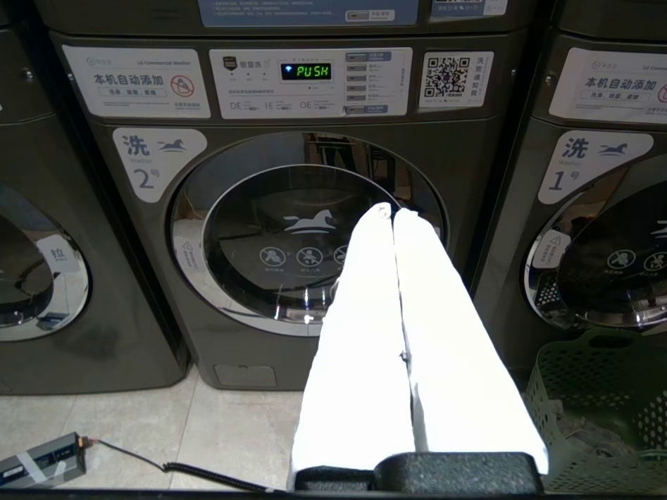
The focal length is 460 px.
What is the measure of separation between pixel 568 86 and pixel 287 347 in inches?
32.26

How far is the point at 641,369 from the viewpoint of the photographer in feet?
3.63

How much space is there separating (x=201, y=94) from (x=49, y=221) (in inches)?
16.45

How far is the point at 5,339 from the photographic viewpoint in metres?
1.09

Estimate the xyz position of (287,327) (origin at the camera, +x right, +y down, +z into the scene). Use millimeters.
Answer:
(-106, 178, 1076)

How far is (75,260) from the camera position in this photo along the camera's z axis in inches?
36.75

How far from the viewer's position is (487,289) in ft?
3.33

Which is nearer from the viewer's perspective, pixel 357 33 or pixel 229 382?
pixel 357 33

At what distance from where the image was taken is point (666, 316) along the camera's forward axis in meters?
1.00

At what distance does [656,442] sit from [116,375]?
1.39 meters

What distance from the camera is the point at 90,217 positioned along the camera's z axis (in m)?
0.88

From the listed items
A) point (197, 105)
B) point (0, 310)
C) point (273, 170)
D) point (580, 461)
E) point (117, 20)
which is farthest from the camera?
point (0, 310)

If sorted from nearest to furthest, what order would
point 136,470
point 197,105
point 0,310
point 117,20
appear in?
1. point 117,20
2. point 197,105
3. point 0,310
4. point 136,470

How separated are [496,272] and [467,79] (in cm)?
44.6

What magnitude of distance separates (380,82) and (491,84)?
0.548 feet

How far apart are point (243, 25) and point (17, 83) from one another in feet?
1.17

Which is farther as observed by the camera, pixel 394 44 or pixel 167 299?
pixel 167 299

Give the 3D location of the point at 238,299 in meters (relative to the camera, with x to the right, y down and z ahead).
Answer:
(-0.204, 0.106, 1.010)

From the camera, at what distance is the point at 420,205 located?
837 mm

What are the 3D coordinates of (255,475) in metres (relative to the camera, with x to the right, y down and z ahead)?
(-0.195, 0.565, 1.164)

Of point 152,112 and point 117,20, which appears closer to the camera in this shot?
point 117,20

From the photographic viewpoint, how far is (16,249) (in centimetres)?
91.6

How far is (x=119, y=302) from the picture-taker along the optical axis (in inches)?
41.10
